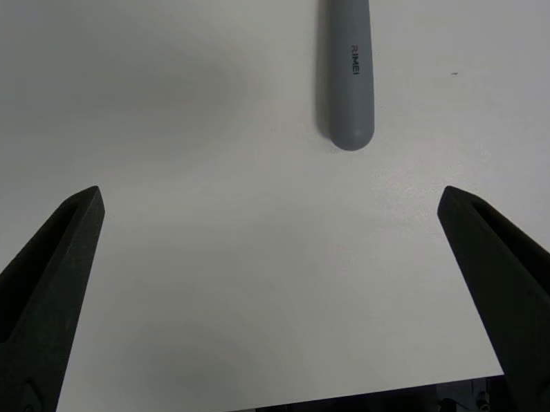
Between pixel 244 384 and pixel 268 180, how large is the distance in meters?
0.140

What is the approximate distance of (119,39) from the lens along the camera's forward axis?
0.234 m

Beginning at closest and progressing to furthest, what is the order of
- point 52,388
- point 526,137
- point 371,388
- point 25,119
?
point 52,388
point 25,119
point 526,137
point 371,388

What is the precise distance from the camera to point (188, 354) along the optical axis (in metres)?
0.287

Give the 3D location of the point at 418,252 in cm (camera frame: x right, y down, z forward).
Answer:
(8.7, 2.9, 27.8)

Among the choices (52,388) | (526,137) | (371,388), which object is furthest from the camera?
(371,388)

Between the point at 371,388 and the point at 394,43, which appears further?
the point at 371,388

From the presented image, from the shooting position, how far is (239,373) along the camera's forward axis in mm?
293

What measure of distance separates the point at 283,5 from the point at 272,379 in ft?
0.749

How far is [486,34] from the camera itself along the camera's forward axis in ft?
0.811

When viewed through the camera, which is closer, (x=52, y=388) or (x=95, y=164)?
(x=52, y=388)

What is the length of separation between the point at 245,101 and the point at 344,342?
6.50 inches

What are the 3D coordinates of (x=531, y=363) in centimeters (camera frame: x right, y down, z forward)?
(4.8, 3.0, 8.6)

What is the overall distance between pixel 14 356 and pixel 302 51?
0.699 feet

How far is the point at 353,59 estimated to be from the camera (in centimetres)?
22.5

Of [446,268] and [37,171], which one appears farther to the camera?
[446,268]

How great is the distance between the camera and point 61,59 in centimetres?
23.4

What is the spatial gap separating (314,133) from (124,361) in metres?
0.190

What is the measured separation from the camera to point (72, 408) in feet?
0.958

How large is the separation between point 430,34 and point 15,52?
0.222 m

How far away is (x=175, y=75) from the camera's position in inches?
9.49

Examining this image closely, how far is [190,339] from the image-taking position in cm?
28.4

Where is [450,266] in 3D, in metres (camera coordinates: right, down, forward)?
(0.108, 0.038, 0.281)
